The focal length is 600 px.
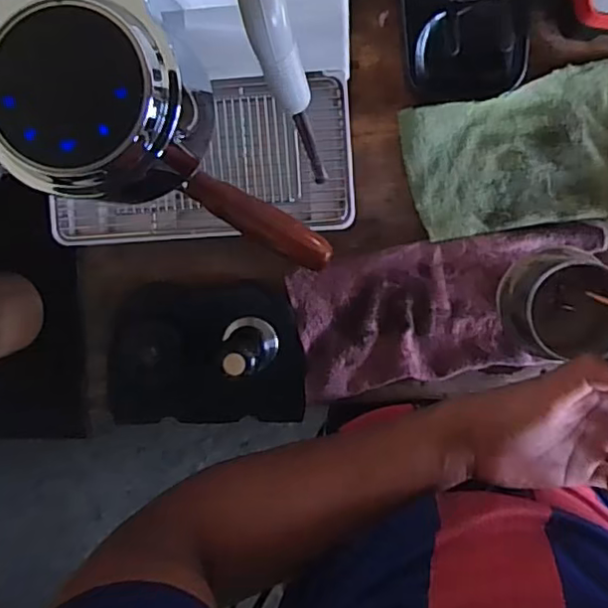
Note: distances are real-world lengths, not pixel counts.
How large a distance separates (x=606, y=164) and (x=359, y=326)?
0.948ft

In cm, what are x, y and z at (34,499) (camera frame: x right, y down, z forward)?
(-70.4, 49.8, 164.7)

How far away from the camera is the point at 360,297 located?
2.018ft

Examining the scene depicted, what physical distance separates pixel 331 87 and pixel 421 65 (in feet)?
0.324

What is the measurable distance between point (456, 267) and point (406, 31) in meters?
0.237

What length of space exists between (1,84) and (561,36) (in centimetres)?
51.5

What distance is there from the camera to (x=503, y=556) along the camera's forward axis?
1.255 ft

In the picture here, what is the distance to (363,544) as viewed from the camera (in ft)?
1.334

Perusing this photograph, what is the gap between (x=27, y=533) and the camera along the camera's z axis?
5.372ft

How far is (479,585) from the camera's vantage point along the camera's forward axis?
371 mm

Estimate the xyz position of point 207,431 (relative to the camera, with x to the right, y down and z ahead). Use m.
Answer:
(-0.217, 0.278, 1.398)

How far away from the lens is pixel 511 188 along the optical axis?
59.0 cm

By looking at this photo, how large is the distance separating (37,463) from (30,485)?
54 mm

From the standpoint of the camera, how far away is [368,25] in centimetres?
57.7

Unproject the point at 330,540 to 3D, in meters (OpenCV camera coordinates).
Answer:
(0.017, 0.146, 0.397)

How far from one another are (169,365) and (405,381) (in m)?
0.241

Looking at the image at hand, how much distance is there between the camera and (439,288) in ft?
1.997

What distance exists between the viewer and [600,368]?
14.72 inches
